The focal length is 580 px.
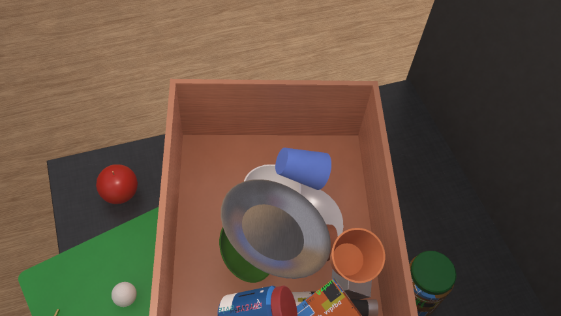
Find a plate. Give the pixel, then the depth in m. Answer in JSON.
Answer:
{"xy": [275, 228], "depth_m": 0.982}

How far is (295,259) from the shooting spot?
0.952 meters

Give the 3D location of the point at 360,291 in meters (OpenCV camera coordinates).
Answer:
(0.137, 0.229, 0.987)

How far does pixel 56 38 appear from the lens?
7.909ft

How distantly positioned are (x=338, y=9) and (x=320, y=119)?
1.542 m

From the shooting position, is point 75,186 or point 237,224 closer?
point 237,224

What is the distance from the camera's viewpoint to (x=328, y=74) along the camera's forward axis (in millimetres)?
2388

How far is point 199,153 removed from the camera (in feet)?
3.947

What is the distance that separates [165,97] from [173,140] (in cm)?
126.6

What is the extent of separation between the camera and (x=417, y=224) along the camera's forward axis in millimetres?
1145

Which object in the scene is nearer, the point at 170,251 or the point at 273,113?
the point at 170,251

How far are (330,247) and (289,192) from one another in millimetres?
126

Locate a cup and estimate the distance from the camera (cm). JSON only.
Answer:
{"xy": [304, 166], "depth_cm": 105.2}

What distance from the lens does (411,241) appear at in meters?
1.124

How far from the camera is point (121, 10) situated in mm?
2523

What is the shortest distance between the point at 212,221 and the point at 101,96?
1322 mm

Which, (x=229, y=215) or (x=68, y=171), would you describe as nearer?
(x=229, y=215)

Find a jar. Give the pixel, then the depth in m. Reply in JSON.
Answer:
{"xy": [431, 280], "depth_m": 0.947}

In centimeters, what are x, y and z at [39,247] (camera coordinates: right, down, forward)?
(-79.2, 29.5, 189.4)

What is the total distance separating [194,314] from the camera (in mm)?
1016
